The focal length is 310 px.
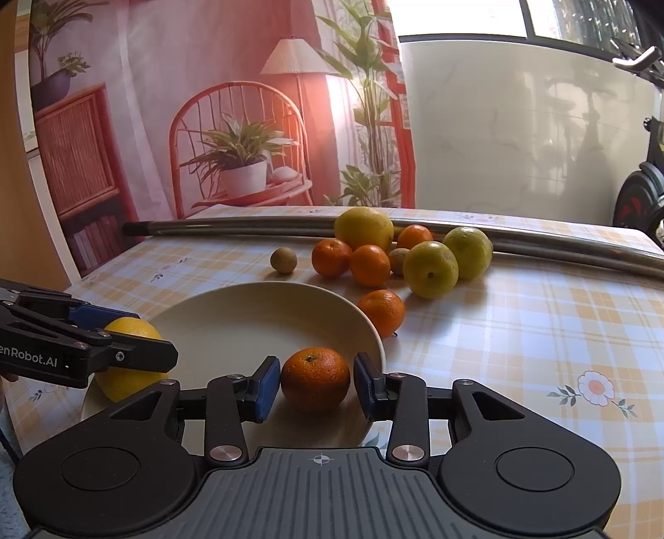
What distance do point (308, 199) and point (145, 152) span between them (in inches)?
20.27

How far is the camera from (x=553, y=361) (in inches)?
6.20

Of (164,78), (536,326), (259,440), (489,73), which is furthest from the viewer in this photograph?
(489,73)

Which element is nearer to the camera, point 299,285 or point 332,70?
point 299,285

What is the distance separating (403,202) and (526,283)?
101.3 centimetres

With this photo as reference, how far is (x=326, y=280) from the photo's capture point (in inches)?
11.72

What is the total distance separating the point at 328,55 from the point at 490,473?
3.506 ft

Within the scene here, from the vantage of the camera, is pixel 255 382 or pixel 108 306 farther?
pixel 108 306

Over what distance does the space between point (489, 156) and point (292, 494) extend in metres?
1.41

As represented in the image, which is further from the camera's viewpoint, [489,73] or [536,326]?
[489,73]

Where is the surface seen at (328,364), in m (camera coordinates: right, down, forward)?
(0.005, 0.033, 0.136)

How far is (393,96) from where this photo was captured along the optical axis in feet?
3.18

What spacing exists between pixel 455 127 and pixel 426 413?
53.58 inches

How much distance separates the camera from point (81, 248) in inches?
23.85

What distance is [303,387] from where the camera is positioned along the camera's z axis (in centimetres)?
13.2

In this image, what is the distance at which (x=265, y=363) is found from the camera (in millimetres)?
123

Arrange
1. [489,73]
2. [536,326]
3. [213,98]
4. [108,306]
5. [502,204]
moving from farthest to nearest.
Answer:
1. [502,204]
2. [489,73]
3. [213,98]
4. [108,306]
5. [536,326]

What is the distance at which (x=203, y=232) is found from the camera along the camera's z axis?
47.5 cm

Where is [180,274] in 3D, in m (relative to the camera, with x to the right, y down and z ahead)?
(-0.175, -0.020, 0.365)

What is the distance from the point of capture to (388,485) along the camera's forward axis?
1.90 inches

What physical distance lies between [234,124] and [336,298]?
28.56 inches

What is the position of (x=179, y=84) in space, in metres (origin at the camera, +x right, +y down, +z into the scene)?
(-0.351, -0.521, 0.599)

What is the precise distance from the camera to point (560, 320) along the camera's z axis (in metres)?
0.19
